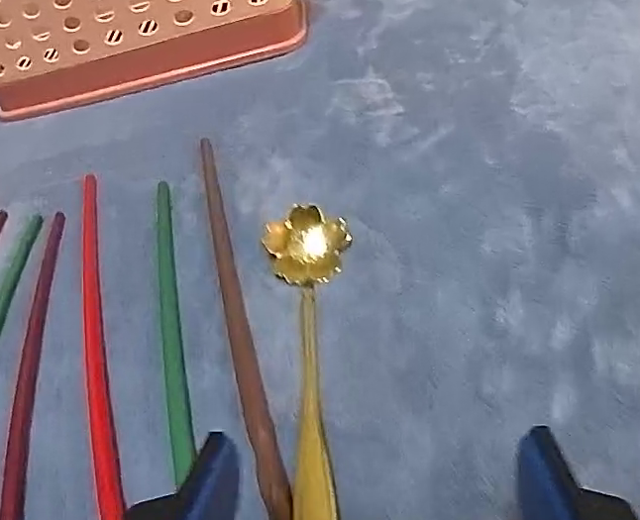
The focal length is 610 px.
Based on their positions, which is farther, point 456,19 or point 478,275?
point 456,19

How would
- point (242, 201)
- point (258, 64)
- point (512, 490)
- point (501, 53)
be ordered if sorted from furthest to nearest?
point (258, 64) > point (501, 53) > point (242, 201) > point (512, 490)

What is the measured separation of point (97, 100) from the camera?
1.017ft

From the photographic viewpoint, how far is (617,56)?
26.1 centimetres

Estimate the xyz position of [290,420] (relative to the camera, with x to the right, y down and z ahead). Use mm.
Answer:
(-9, 46, 172)

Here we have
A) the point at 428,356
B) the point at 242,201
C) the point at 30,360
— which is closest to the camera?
the point at 428,356

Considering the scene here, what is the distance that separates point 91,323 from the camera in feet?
0.672

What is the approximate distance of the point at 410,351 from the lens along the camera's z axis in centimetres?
18.0

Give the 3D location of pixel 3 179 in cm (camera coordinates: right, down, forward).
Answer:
(-16.1, -4.2, 28.0)

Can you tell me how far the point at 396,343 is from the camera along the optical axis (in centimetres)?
18.3

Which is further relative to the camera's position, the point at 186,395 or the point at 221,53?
the point at 221,53

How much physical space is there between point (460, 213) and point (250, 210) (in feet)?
0.255

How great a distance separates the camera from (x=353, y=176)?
233 millimetres

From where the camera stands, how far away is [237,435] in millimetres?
172

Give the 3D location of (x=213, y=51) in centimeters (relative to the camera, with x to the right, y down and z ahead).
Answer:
(-5.6, -10.7, 30.1)

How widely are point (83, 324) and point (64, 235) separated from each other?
0.052 m

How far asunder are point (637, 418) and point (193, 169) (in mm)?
193

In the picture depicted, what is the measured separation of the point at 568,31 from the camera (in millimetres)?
281

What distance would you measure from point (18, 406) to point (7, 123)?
0.660 ft

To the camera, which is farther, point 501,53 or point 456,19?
point 456,19

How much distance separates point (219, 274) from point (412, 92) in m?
0.121

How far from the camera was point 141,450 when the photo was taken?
17.4cm

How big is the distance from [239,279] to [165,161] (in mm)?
82
